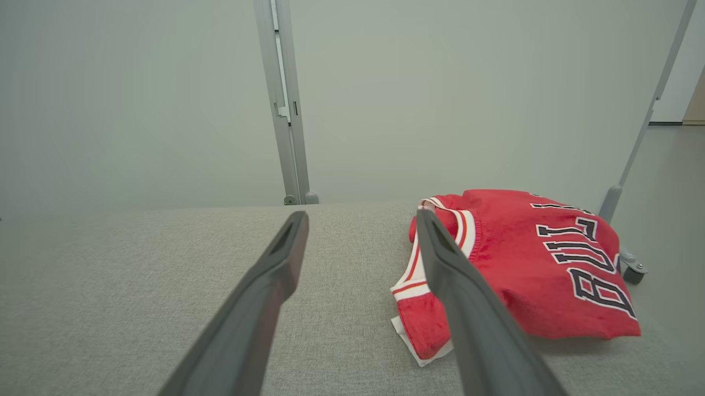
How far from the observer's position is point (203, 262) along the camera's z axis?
1.052 ft

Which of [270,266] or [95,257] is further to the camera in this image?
[95,257]

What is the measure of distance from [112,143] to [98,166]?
87 mm

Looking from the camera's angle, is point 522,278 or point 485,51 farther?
point 485,51

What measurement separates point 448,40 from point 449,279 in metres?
0.626

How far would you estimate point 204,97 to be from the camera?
24.03 inches

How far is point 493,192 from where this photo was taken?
0.298 meters

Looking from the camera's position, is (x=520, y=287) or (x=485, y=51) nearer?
(x=520, y=287)

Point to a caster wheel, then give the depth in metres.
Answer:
(634,269), 0.747 metres

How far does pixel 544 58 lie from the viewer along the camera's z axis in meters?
0.581

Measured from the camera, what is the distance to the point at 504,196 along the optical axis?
0.287 metres

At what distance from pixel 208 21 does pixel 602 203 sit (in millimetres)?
1127

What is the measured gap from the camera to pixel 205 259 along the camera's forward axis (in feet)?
1.064

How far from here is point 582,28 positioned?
552 mm

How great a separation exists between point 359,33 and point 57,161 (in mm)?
830

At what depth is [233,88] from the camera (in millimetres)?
603

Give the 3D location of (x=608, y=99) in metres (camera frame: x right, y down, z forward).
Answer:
(0.621, -0.238, 0.624)

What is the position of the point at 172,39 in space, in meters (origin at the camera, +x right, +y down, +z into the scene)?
(-0.379, -0.336, 0.557)

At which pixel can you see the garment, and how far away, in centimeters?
[540,264], 22.2 centimeters
